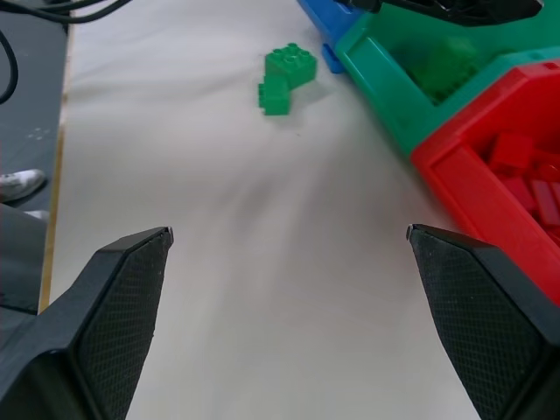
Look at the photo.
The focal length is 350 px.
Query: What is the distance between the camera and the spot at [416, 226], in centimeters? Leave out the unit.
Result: 10.3
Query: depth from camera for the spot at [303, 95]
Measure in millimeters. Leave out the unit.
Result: 296
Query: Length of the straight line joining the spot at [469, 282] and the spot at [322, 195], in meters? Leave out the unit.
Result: 0.160
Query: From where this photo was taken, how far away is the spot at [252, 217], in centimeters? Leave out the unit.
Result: 22.3
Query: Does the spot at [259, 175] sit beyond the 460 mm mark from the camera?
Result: no
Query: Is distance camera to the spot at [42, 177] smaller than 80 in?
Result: yes
